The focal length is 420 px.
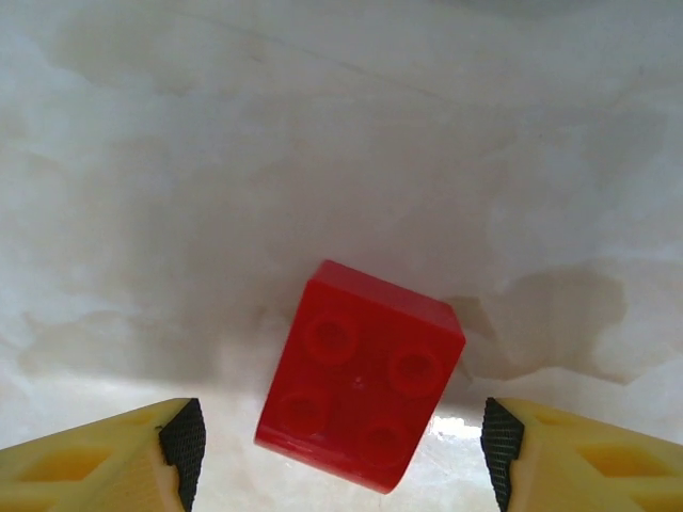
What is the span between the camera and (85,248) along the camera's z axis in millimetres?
102

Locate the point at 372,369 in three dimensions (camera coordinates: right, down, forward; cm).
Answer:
(0.6, 2.0, 7.8)

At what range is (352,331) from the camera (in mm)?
76

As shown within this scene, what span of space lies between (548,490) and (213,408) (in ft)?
0.254

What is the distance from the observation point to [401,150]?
0.089m

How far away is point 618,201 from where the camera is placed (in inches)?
3.40

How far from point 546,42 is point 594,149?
0.93 inches

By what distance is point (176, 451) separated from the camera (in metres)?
0.079

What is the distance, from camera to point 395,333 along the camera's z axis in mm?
77

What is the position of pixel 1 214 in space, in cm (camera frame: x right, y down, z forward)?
(-8.4, -1.1, 10.2)

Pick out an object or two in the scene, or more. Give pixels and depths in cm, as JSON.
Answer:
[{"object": "red lego", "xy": [362, 376], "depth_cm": 7.9}]

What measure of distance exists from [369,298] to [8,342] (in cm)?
10.0

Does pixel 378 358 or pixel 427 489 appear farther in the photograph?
pixel 427 489

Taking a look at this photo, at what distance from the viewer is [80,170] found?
9.8cm

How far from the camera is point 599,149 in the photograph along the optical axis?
0.278ft

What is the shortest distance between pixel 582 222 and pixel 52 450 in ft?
0.352

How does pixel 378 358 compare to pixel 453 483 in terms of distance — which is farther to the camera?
pixel 453 483
